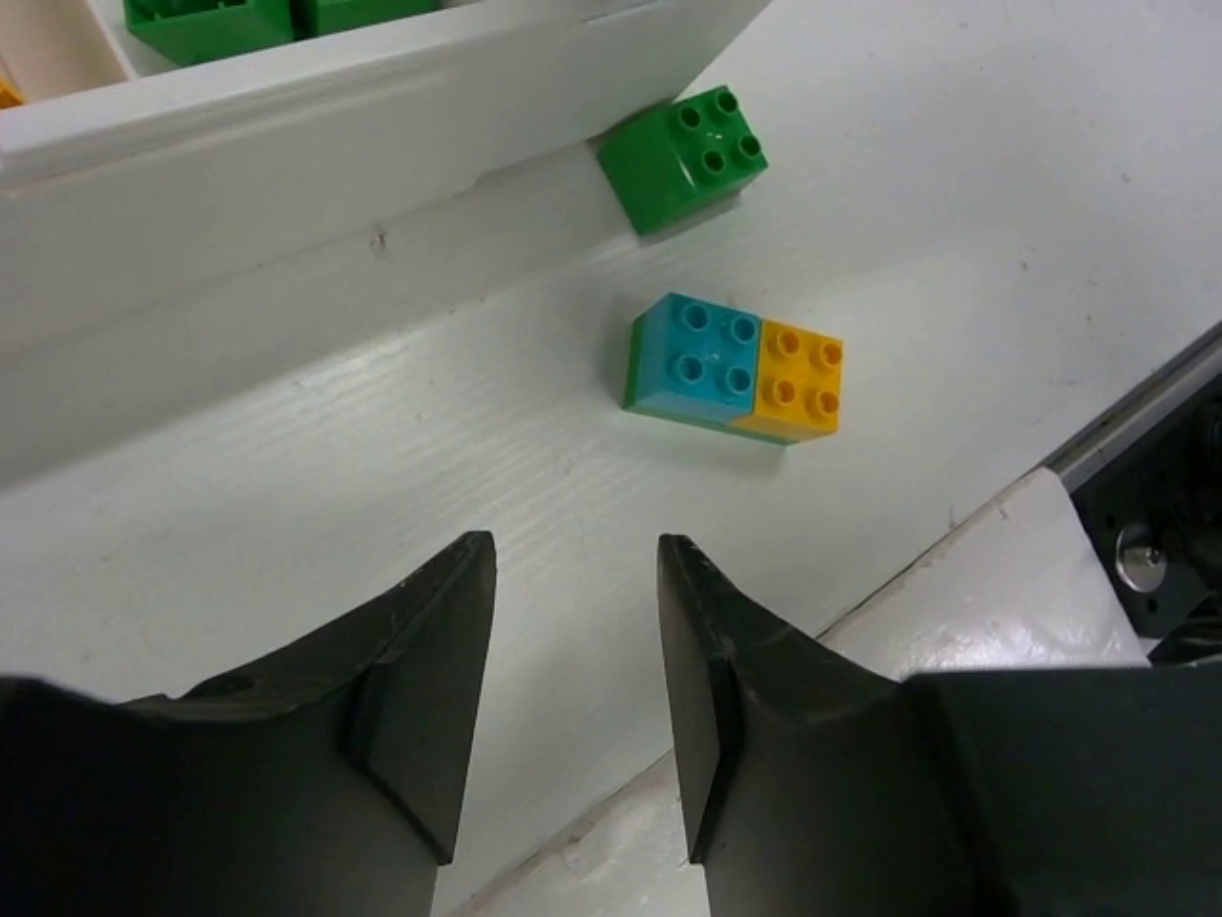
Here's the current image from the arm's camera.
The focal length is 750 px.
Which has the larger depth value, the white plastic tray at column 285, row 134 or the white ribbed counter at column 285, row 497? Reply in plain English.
Between the white ribbed counter at column 285, row 497 and the white plastic tray at column 285, row 134, the one that lies farther from the camera is the white ribbed counter.
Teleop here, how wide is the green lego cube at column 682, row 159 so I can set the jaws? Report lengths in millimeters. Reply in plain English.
In reality, the green lego cube at column 682, row 159 is 35 millimeters wide.
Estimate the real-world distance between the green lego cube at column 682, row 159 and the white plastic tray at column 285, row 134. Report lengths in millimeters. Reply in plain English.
The distance of the green lego cube at column 682, row 159 from the white plastic tray at column 285, row 134 is about 134 millimeters.
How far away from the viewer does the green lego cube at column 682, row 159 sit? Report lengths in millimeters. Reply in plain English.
The distance from the camera to the green lego cube at column 682, row 159 comes out to 242 millimeters.
